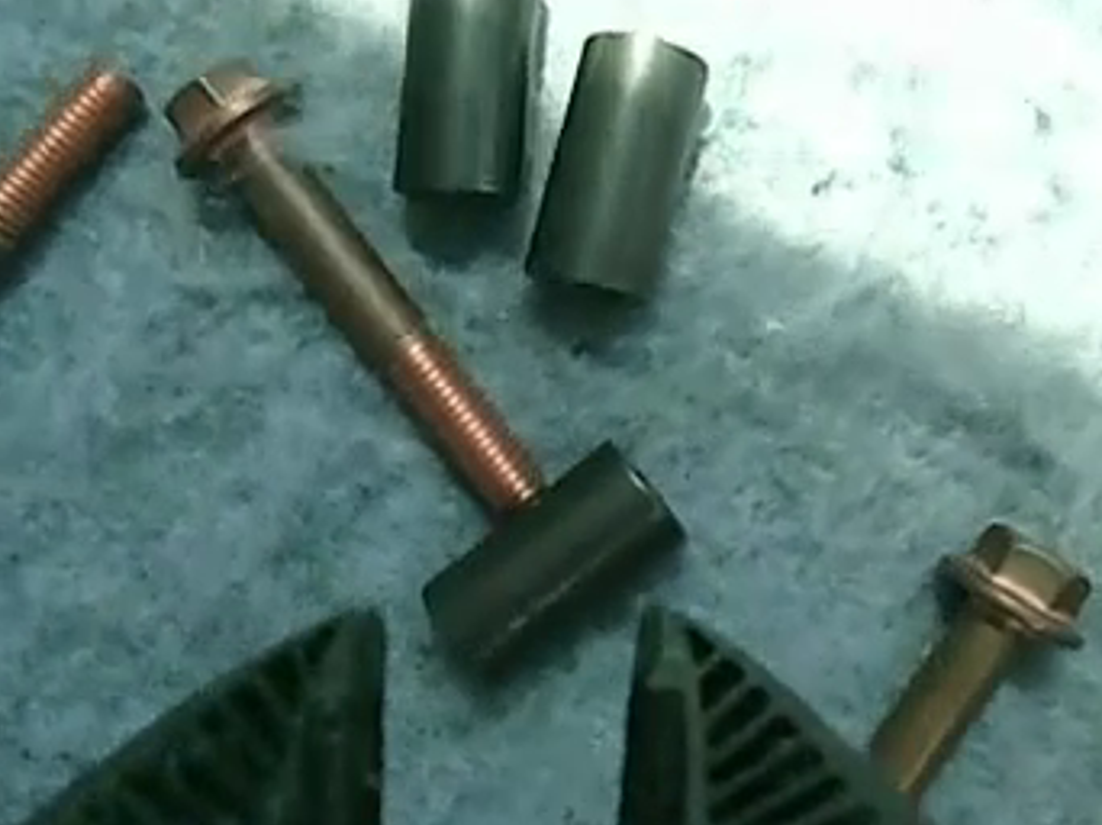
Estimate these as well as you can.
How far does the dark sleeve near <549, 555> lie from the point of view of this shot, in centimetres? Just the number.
19.4
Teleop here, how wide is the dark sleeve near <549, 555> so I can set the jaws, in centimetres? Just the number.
1.8
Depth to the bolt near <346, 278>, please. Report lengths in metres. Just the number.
0.202
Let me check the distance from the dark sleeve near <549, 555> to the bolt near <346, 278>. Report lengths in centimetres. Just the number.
4.8
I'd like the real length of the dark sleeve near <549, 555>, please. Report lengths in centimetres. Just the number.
3.6
